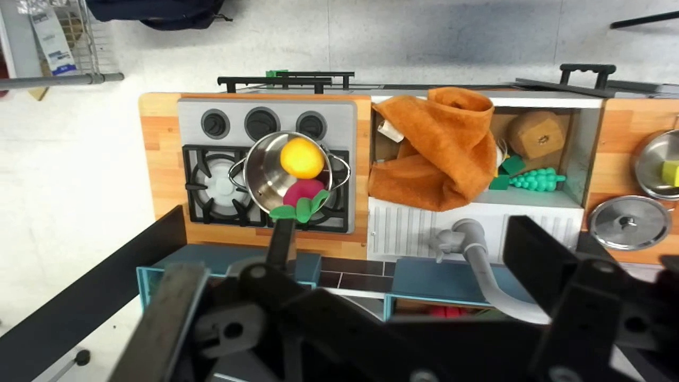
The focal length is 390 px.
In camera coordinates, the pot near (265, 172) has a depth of 23 in.
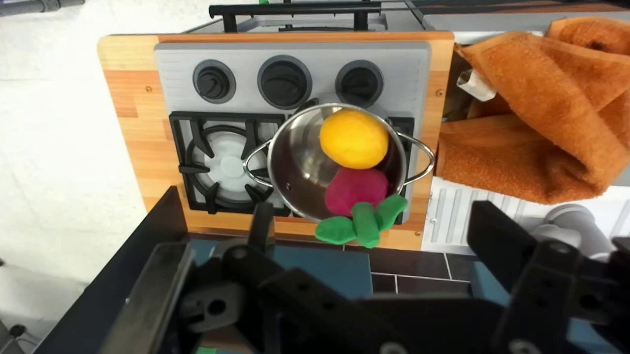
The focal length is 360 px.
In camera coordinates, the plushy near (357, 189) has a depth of 13 in.
